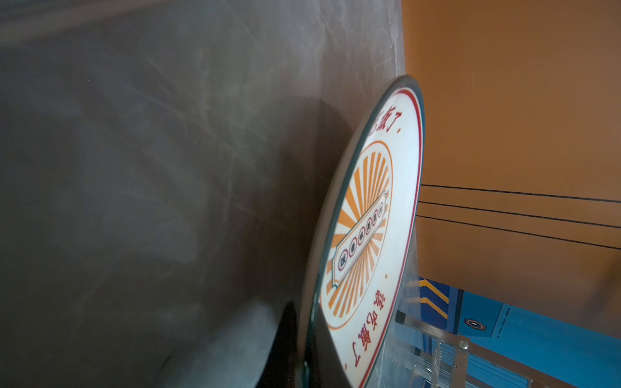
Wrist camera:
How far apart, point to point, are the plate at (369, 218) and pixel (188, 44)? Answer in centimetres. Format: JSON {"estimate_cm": 13.5}
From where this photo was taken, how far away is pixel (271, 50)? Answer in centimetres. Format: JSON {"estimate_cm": 8.7}
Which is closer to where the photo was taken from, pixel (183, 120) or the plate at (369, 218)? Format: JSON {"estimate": "pixel (183, 120)"}
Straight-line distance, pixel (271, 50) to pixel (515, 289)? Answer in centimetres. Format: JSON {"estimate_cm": 56.0}
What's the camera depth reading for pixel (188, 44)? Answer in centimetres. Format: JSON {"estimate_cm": 6.4}
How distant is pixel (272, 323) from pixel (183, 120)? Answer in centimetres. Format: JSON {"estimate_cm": 9.3}
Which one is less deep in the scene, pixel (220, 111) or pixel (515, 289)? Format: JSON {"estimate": "pixel (220, 111)"}
